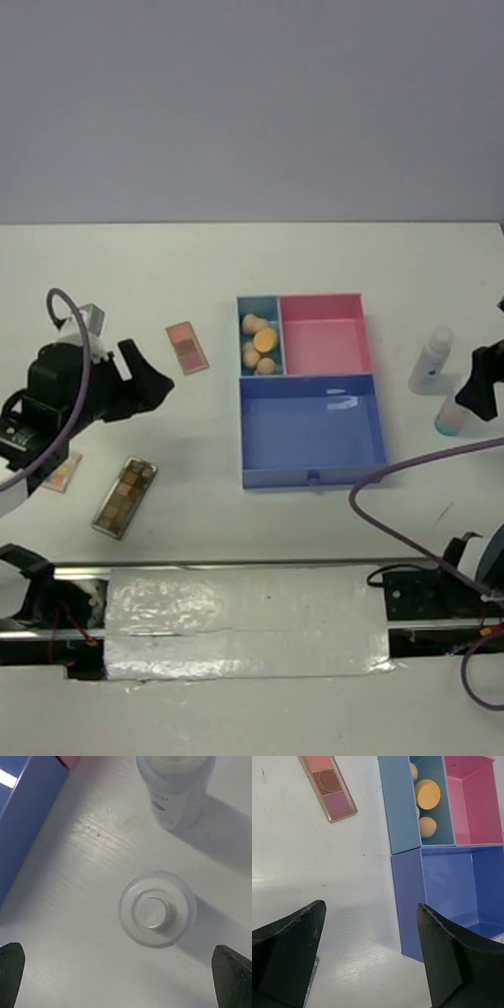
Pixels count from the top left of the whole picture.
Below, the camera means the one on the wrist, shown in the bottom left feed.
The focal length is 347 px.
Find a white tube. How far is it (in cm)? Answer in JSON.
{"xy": [176, 761], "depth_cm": 15.8}
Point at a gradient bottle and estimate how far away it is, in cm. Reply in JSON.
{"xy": [157, 909], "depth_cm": 16.8}
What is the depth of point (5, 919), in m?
0.328
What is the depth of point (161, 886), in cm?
17.1
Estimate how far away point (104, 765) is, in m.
0.309
